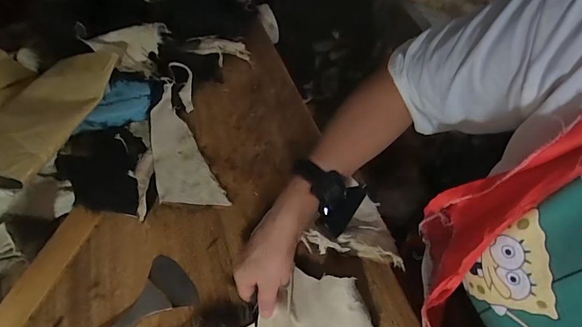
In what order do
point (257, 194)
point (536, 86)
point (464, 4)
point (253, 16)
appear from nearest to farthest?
point (536, 86) → point (257, 194) → point (253, 16) → point (464, 4)

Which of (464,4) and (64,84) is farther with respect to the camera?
(464,4)

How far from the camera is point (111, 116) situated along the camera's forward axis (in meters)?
0.62

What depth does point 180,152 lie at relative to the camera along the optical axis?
0.59m

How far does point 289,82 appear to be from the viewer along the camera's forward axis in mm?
671

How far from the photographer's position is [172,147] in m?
0.60

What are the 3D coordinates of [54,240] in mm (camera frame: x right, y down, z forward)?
(-337, 110, 517)

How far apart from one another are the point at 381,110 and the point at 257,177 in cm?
22.9

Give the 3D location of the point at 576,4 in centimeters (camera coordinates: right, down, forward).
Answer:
(18.0, -10.0, 22.8)

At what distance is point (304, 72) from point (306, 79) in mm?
37

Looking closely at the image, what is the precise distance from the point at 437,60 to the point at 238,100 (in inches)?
14.93

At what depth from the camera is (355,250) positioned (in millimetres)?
476

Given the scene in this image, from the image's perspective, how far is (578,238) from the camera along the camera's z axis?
0.22 metres

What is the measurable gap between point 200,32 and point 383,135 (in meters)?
0.46

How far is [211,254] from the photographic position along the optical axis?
1.663 ft

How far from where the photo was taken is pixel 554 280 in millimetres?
238

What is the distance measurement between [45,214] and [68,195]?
1.91 inches

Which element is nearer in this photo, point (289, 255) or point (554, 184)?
point (554, 184)

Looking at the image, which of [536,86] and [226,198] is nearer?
[536,86]

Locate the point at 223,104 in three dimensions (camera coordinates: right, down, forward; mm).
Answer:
(-120, -106, 652)

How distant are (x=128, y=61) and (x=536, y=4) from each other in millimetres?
625

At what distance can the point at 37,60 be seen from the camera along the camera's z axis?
2.262 feet

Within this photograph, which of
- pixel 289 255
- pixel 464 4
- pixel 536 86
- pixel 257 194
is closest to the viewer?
pixel 536 86
